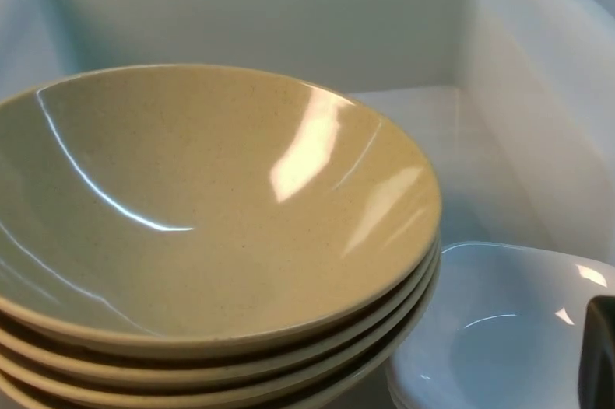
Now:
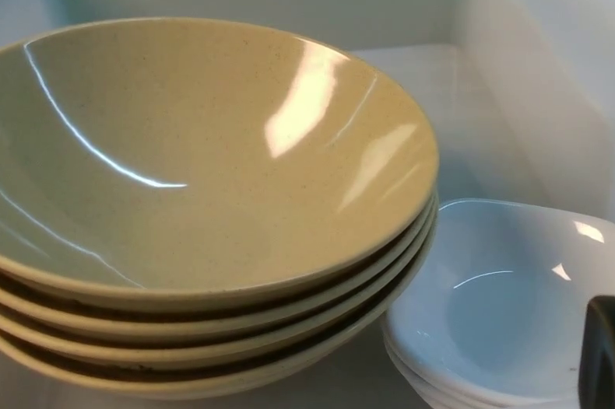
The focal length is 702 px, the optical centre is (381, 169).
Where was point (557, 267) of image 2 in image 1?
[560, 311]
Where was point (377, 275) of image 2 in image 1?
[382, 321]
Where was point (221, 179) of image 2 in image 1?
[227, 222]
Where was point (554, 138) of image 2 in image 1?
[556, 180]
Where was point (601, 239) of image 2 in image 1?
[603, 282]
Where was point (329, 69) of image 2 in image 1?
[334, 114]
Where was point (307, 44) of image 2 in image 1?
[312, 90]
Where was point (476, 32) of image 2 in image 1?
[478, 75]
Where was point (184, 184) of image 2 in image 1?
[190, 228]
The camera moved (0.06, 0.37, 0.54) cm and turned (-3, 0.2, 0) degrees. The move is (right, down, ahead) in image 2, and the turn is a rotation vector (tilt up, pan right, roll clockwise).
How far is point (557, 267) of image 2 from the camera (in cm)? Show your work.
Same point in image 1: (560, 311)
Lens distortion: small
With the camera's turn undone = (560, 311) rotated by (3, -0.2, 0) degrees = (556, 273)
Parallax in y = 273 - 267 = 6 px, too small to triangulate
Depth: about 37.6 cm
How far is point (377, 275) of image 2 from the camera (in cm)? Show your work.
Same point in image 1: (382, 321)
Lens distortion: small
With the camera's turn undone = (382, 321) rotated by (3, -0.2, 0) degrees = (380, 283)
Parallax in y = 283 - 275 = 8 px, too small to triangulate
Depth: about 27.9 cm
